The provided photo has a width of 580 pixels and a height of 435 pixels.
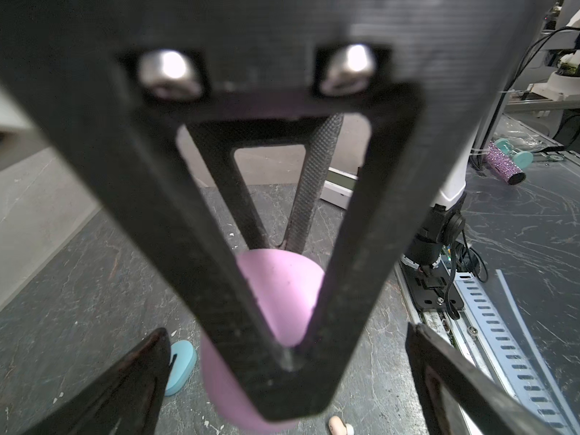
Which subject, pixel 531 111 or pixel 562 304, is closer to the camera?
pixel 562 304

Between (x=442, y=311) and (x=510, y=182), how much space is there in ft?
1.348

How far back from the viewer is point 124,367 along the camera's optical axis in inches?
2.87

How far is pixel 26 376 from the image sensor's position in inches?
14.21

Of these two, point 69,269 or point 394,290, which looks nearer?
point 394,290

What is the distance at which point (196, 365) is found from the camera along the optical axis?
352 millimetres

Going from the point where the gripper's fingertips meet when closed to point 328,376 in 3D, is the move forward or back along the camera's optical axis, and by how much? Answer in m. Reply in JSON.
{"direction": "back", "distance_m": 0.045}

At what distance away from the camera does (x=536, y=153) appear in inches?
26.10

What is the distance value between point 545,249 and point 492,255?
0.310 ft

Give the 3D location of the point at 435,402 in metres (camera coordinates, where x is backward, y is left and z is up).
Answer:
(-0.086, -0.051, -0.060)

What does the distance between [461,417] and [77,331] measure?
0.527 meters

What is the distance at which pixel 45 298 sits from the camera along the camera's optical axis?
17.97 inches

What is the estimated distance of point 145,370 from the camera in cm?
7.7

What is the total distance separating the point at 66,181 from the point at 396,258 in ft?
2.640

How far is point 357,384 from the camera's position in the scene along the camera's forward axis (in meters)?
0.319

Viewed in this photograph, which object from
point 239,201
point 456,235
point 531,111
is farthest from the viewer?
point 531,111

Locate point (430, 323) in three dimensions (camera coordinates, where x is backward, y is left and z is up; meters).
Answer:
(-0.366, -0.209, -0.147)

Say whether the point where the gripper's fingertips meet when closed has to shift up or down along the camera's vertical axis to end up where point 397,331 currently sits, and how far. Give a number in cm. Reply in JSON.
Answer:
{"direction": "down", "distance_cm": 10.9}

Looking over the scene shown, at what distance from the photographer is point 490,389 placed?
68 mm

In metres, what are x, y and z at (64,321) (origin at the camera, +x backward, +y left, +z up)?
(-0.419, 0.379, -0.163)

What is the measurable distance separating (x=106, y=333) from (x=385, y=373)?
1.396ft

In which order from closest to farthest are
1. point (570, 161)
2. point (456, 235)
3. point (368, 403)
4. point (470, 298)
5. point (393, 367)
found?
1. point (368, 403)
2. point (393, 367)
3. point (456, 235)
4. point (470, 298)
5. point (570, 161)

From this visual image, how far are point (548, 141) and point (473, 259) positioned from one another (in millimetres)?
589

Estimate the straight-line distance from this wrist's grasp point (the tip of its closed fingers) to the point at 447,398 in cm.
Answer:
5.7

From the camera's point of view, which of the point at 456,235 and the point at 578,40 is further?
the point at 578,40

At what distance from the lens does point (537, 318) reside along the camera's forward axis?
0.356 m

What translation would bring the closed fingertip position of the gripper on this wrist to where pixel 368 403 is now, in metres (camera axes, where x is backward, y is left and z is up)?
(-0.208, -0.095, -0.164)
